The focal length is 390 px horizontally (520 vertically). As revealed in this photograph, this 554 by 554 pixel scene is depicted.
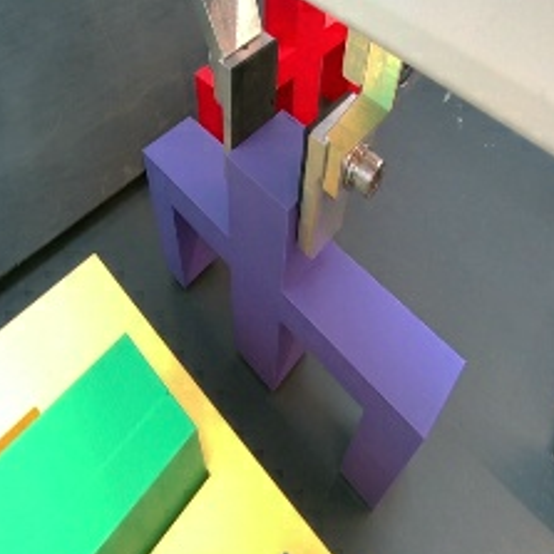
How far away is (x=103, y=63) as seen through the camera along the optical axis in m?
0.263

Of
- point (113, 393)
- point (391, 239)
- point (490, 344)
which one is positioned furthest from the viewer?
point (391, 239)

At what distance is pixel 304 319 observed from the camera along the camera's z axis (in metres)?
0.159

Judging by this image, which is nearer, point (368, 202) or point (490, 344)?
point (490, 344)

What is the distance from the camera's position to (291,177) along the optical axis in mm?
143

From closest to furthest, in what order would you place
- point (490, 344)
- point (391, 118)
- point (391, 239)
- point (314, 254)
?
point (314, 254)
point (490, 344)
point (391, 239)
point (391, 118)

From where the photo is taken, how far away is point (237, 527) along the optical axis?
0.125 m

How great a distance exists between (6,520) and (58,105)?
0.212 metres

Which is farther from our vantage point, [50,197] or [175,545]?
[50,197]

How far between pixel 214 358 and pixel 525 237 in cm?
21.9

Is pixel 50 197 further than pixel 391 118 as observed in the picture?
No

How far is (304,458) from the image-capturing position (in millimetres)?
193

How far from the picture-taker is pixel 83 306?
0.165 metres

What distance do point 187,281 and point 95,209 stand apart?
0.094 meters

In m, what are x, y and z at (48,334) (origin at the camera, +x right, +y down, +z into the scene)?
(-0.096, 0.018, 0.158)

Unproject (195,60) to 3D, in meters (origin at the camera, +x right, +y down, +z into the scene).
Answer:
(-0.065, -0.129, 0.304)

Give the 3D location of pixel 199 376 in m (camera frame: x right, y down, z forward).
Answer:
(-0.042, 0.041, 0.212)

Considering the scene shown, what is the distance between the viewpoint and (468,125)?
0.337 meters

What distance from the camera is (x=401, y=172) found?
0.303 metres

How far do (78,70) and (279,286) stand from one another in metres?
0.195

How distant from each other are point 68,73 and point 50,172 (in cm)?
5.2

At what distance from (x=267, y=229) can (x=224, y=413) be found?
8.9cm

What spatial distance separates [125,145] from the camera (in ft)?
0.892
